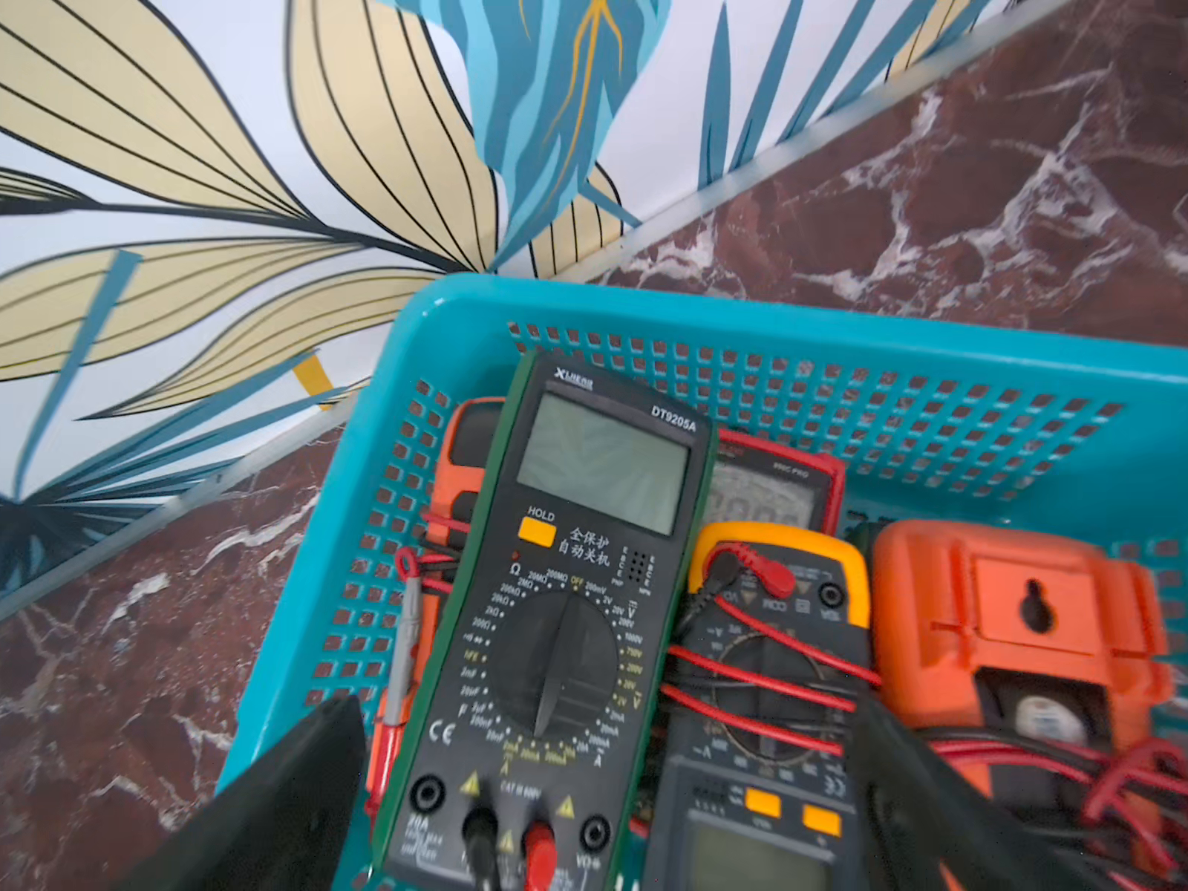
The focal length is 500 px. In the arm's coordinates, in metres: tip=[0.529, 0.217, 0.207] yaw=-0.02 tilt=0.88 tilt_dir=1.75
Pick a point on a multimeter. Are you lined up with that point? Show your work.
Multimeter: pixel (753, 808)
Spot straight below the gripper: (656, 696)
Error right in the picture ≈ 0.030 m
Error up in the picture ≈ -0.029 m
Picture right, in the arm's axes = (cos(yaw), sin(yaw)) = (cos(-0.02), sin(-0.02)) = (1.000, -0.020)
Picture up, in the arm's axes = (-sin(yaw), cos(yaw)) = (0.020, 1.000)
Move = error right × picture right + error up × picture up = 0.030 × (1.000, -0.020) + (-0.029) × (0.020, 1.000) = (0.029, -0.030) m
Target = tip + move = (0.529, 0.217) + (0.029, -0.030) = (0.558, 0.187) m
Length of the move = √(0.029² + (-0.030)²) = 0.042 m
Lined up (within 0.02 m)? 0.042 ≥ 0.02, so no
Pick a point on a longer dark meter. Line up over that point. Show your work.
Longer dark meter: pixel (526, 737)
Spot straight below the gripper: (656, 696)
Error right in the picture ≈ -0.041 m
Error up in the picture ≈ -0.012 m
Picture right, in the arm's axes = (cos(yaw), sin(yaw)) = (cos(-0.02), sin(-0.02)) = (1.000, -0.020)
Picture up, in the arm's axes = (-sin(yaw), cos(yaw)) = (0.020, 1.000)
Move = error right × picture right + error up × picture up = -0.041 × (1.000, -0.020) + (-0.012) × (0.020, 1.000) = (-0.041, -0.011) m
Target = tip + move = (0.529, 0.217) + (-0.041, -0.011) = (0.488, 0.206) m
Length of the move = √((-0.041)² + (-0.011)²) = 0.042 m
Already lined up (within 0.02 m)? 0.042 ≥ 0.02, so no
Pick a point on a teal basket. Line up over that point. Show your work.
Teal basket: pixel (1139, 450)
Spot straight below the gripper: (656, 696)
Error right in the picture ≈ 0.186 m
Error up in the picture ≈ 0.083 m
Picture right, in the arm's axes = (cos(yaw), sin(yaw)) = (cos(-0.02), sin(-0.02)) = (1.000, -0.020)
Picture up, in the arm's axes = (-sin(yaw), cos(yaw)) = (0.020, 1.000)
Move = error right × picture right + error up × picture up = 0.186 × (1.000, -0.020) + 0.083 × (0.020, 1.000) = (0.188, 0.079) m
Target = tip + move = (0.529, 0.217) + (0.188, 0.079) = (0.717, 0.296) m
Length of the move = √(0.188² + 0.079²) = 0.204 m
Already lined up (within 0.02 m)? 0.204 ≥ 0.02, so no
